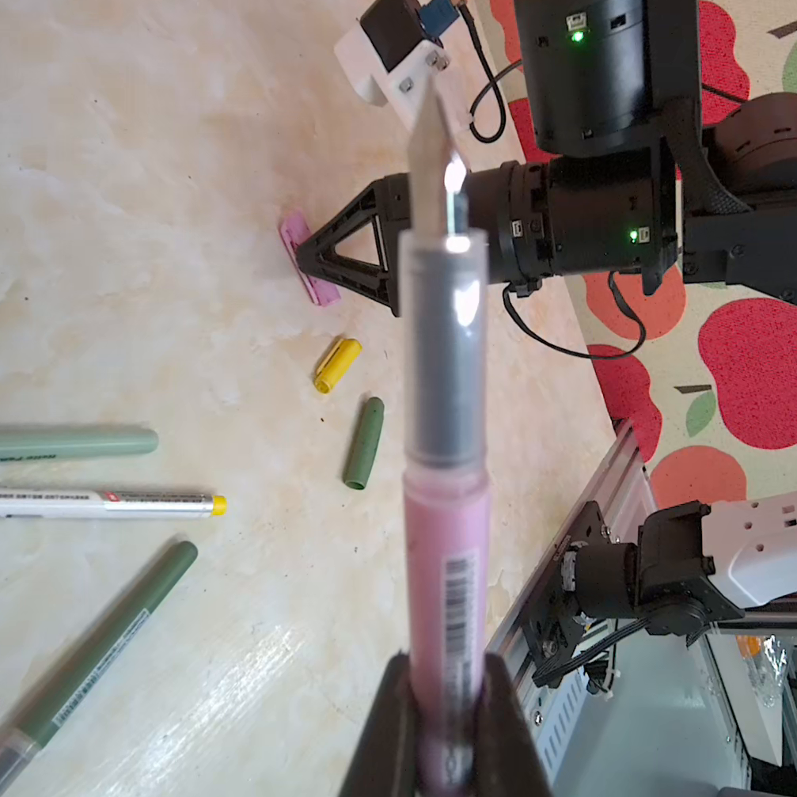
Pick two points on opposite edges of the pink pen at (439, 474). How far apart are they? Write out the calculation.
Real span: about 1.0 cm
Edges: (405, 474), (487, 474)
Span in pixels = 487 - 405 = 82 px
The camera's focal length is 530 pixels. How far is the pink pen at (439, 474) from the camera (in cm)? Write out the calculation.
Distance = focal length * real span / span in pixels = 530 * 1.0 / 82 = 6.5 cm
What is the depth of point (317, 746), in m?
0.277
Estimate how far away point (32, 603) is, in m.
0.199
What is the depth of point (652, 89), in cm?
21.1
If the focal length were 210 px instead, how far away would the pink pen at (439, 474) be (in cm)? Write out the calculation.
Distance = focal length * real span / span in pixels = 210 * 1.0 / 82 = 2.6 cm
